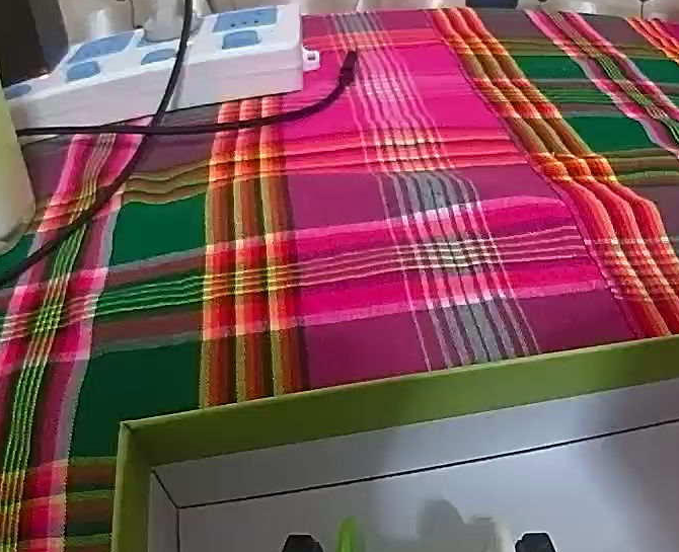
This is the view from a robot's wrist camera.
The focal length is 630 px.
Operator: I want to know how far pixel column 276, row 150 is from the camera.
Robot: Roughly 25.2 centimetres
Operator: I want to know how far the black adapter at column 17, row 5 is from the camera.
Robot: Roughly 26.8 centimetres
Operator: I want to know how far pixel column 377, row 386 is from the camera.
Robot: Roughly 11.7 centimetres
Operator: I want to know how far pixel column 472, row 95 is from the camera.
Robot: Roughly 28.8 centimetres
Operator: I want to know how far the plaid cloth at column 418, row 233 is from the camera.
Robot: Roughly 20.6 centimetres
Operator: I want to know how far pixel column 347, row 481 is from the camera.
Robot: Roughly 13.7 centimetres
